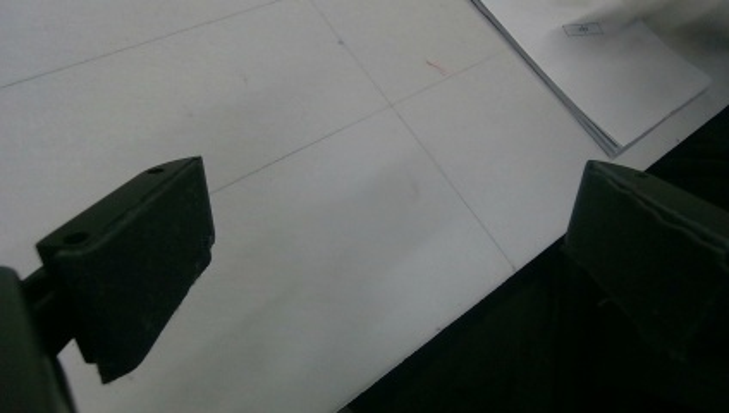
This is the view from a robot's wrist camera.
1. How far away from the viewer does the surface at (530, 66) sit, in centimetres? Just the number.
23.3
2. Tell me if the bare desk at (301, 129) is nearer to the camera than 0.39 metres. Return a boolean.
True
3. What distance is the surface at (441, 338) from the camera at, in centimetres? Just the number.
16.0
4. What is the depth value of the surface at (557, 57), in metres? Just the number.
0.234
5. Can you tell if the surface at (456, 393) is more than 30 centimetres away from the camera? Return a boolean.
False
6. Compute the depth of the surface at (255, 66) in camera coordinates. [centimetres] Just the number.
19.7
